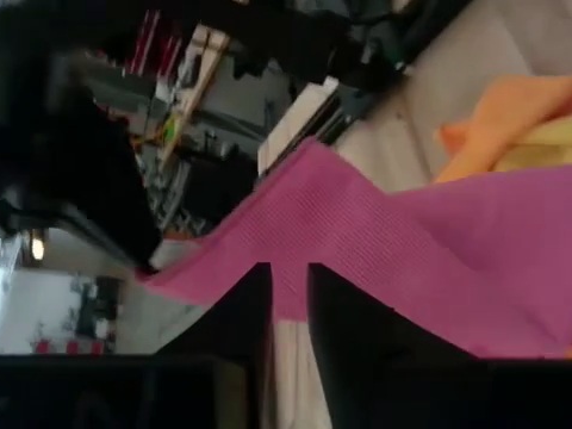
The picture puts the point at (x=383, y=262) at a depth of 7.2 inches.
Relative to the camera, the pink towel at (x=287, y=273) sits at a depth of 7.1 inches.
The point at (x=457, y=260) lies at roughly 7.4 inches from the camera.
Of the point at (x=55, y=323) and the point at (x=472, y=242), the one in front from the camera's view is the point at (x=472, y=242).
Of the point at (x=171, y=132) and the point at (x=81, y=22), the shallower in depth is the point at (x=81, y=22).
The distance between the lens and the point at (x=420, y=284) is 7.4 inches.
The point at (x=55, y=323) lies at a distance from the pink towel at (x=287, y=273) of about 204.9 inches.
